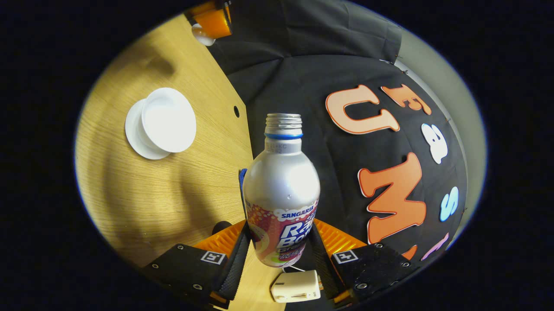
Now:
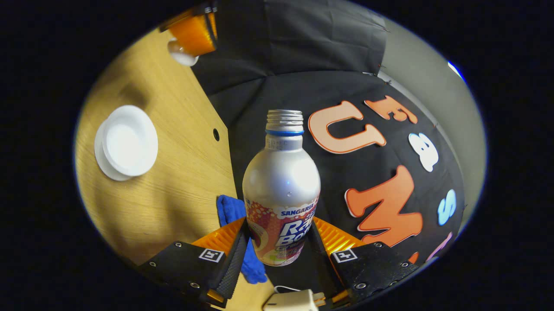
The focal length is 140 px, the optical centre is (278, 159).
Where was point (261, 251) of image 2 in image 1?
moved
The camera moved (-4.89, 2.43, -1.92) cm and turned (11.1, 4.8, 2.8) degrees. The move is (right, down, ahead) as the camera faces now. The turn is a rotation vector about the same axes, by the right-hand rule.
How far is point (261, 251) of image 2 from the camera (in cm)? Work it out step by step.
Match in image 1: it moved, so can't triangulate
Depth ≈ 10.7 cm
